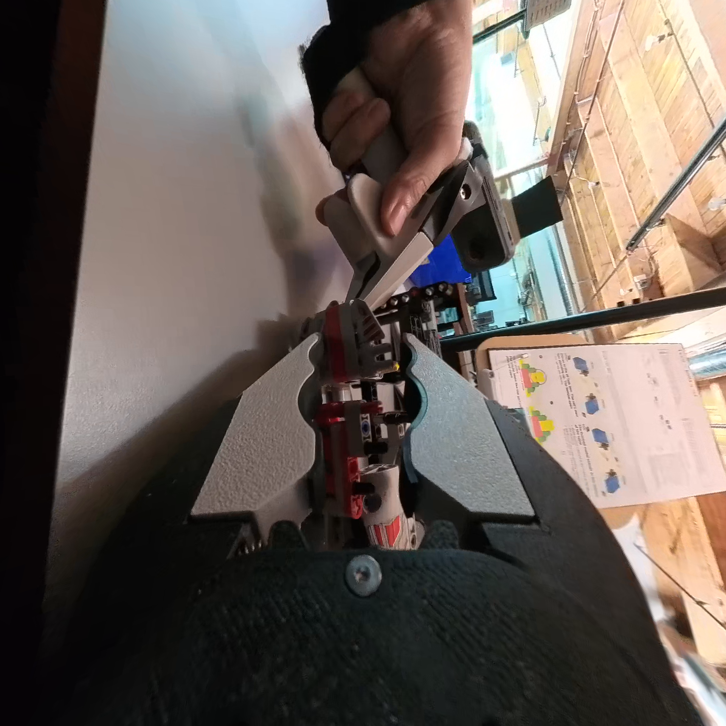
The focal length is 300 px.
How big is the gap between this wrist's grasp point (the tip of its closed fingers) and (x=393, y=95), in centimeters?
14.9

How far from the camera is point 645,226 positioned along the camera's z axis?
3.892 metres

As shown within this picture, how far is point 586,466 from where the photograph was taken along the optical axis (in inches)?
20.62

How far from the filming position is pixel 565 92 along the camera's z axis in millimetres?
4984

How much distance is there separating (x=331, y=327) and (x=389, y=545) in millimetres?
111

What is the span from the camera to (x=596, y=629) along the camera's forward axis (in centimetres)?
4.5

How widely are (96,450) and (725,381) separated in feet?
16.851

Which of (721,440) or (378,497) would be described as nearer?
(378,497)

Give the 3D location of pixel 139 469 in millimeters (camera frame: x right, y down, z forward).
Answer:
(-65, 31, 88)

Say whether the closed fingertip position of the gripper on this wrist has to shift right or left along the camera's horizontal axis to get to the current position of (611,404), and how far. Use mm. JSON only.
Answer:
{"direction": "right", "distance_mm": 454}

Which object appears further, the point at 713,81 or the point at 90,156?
the point at 713,81

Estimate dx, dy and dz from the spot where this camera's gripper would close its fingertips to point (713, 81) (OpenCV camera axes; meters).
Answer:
(3.217, -2.567, 2.644)

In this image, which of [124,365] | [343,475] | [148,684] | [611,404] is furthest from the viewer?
[611,404]

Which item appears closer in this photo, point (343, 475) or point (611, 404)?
point (343, 475)

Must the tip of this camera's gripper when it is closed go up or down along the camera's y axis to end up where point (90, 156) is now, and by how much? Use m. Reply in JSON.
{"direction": "up", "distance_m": 0.047}

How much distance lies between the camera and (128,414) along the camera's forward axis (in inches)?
3.48

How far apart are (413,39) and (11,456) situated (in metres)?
0.240

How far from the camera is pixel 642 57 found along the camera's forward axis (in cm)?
405.8

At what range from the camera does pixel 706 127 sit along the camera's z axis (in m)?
3.304

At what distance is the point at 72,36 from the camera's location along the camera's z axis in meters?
0.094

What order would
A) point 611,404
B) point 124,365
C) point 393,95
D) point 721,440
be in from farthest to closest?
point 721,440 → point 611,404 → point 393,95 → point 124,365

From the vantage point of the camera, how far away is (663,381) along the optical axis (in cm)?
59.0

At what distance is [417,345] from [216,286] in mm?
87

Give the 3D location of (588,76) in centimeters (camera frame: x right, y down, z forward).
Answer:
(362.3, -461.5, 490.1)

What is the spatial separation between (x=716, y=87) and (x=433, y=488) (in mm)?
4919

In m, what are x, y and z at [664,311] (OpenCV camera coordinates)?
(0.800, -0.138, 0.809)

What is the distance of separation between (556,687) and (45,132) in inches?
6.30
